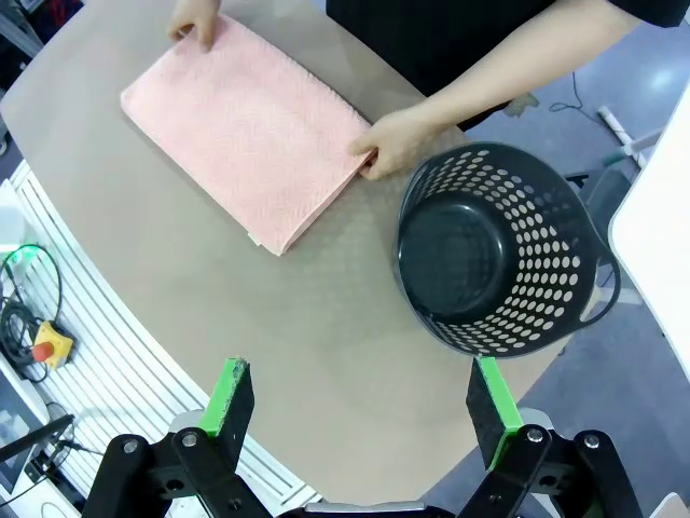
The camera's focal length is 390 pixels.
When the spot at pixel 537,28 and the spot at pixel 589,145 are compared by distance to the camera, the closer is the spot at pixel 537,28.
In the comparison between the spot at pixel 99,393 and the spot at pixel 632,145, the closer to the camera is the spot at pixel 99,393.
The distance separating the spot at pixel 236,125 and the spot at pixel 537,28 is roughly 45.8 cm.
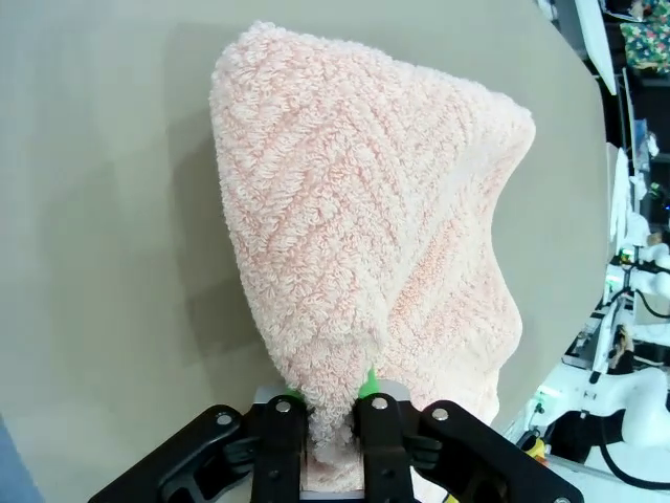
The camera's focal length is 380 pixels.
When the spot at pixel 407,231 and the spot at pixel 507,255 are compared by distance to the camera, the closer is the spot at pixel 407,231.
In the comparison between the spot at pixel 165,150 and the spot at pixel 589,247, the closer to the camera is the spot at pixel 165,150.
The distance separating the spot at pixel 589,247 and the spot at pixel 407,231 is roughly 76.8 cm.
